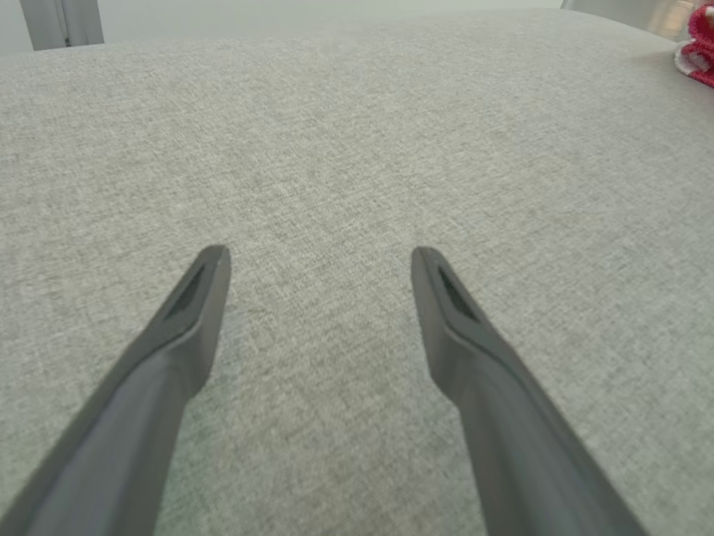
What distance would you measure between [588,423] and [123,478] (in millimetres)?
103

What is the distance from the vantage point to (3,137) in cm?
14.4

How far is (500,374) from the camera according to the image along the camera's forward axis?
0.243 ft

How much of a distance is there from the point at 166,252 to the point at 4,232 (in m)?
0.05

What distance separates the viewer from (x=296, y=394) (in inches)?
4.02

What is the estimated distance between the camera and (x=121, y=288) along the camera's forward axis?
0.361 feet

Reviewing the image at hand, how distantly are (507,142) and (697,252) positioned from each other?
0.08 m

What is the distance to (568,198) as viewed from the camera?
0.591 ft

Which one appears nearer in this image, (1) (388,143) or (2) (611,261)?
(2) (611,261)

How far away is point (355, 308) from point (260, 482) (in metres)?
0.05

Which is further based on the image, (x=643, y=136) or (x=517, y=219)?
(x=643, y=136)

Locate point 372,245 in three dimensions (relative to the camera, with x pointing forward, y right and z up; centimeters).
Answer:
(14.0, 0.5, 0.7)

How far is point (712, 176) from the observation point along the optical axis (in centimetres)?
22.2

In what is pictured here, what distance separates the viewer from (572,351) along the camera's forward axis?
129 mm

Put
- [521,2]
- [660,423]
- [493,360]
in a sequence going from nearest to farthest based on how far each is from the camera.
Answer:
[493,360]
[660,423]
[521,2]

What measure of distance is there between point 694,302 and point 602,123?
0.12 metres

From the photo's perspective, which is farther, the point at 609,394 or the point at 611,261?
the point at 611,261

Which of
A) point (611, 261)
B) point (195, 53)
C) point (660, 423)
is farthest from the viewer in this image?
point (195, 53)

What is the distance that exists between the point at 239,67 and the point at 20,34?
0.38 meters

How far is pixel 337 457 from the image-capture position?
95mm

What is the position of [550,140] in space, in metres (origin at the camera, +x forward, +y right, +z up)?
(0.212, 0.088, 0.058)

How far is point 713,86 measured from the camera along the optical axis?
1.077ft

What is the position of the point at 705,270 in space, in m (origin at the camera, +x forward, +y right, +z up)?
(0.168, 0.121, -0.001)
